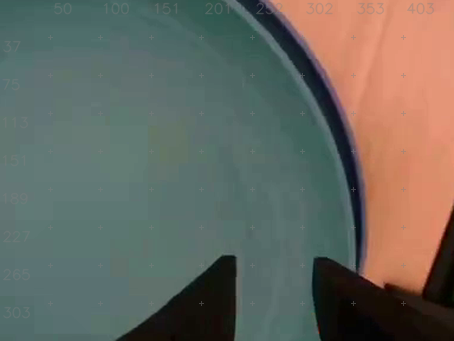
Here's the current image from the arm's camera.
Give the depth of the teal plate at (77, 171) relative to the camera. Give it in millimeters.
About 182 millimeters
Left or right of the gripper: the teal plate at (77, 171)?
Left
